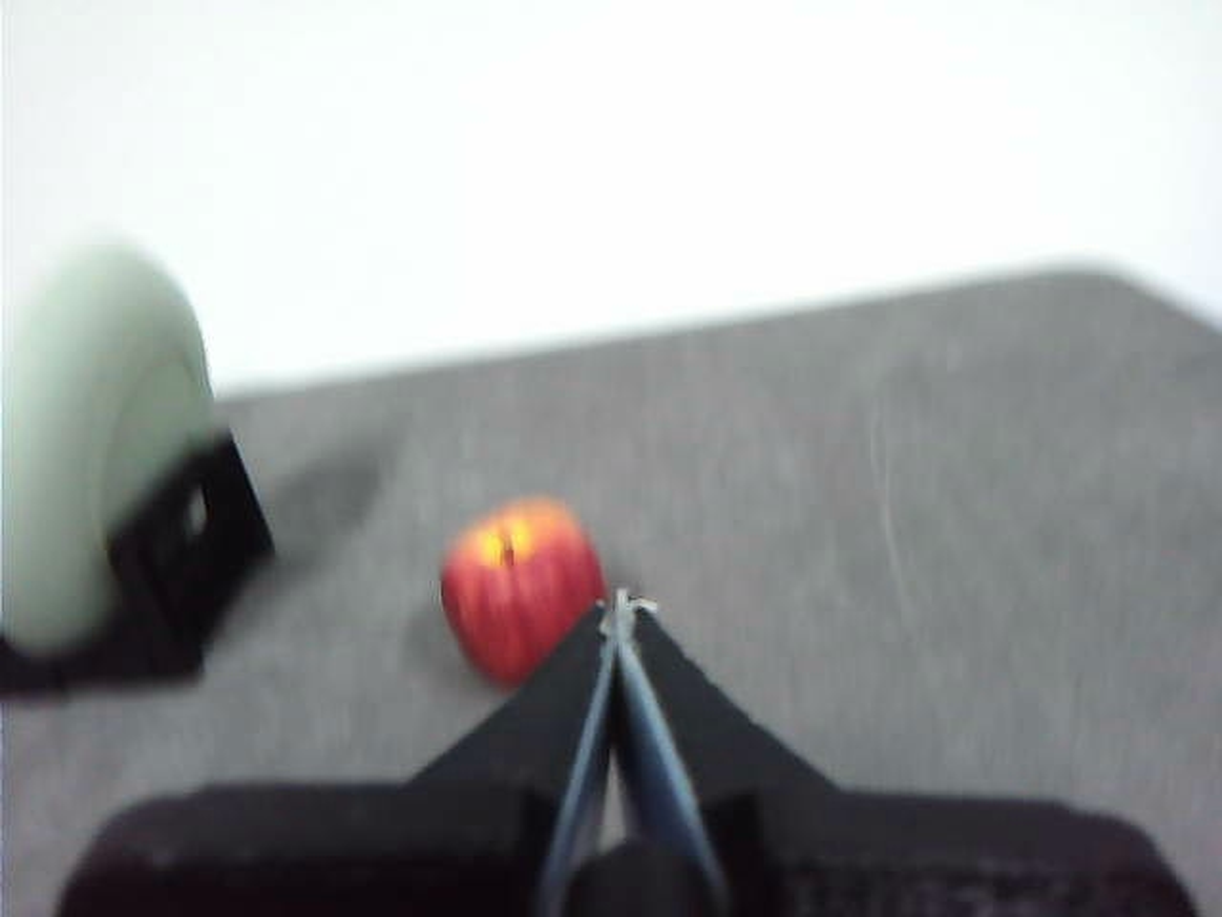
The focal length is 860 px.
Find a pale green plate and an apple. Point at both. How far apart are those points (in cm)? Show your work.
Pale green plate: pixel (86, 440), depth ≈ 37.2 cm
Apple: pixel (520, 583), depth ≈ 36.7 cm
Difference across the image ≈ 19.6 cm
Depth difference = 37.2 − 36.7 = 0.5 cm
Distance = √(difference across the image² + depth difference²) = √(19.6² + 0.5²) = 19.6 cm
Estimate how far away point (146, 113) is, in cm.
69.5
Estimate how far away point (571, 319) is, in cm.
77.8
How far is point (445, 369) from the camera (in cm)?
77.7
